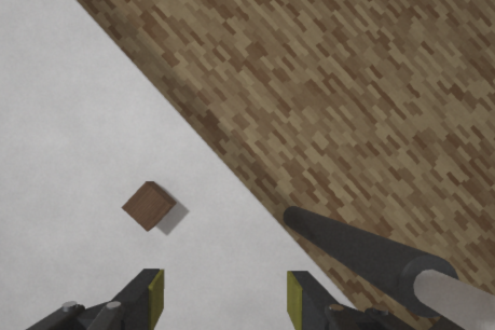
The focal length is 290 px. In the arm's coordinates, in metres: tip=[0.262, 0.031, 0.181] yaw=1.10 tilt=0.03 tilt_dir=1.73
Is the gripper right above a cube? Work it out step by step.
Cube: pixel (149, 205)
Where the gripper would land: (221, 217)
Offset right in the picture ≈ -0.095 m
Offset up in the picture ≈ 0.020 m
Picture right, in the arm's axes = (cos(yaw), sin(yaw)) = (cos(1.10), sin(1.10)) = (0.454, 0.891)
Picture up, in the arm's axes = (-sin(yaw), cos(yaw)) = (-0.891, 0.454)
Move = offset right × picture right + offset up × picture up = -0.095 × (0.454, 0.891) + 0.020 × (-0.891, 0.454) = (-0.061, -0.076) m
Goal = tip + move = (0.262, 0.031) + (-0.061, -0.076) = (0.201, -0.045) m
Length of the move = √((-0.061)² + (-0.076)²) = 0.097 m
Lined up (within 0.02 m)? 0.097 ≥ 0.02, so no
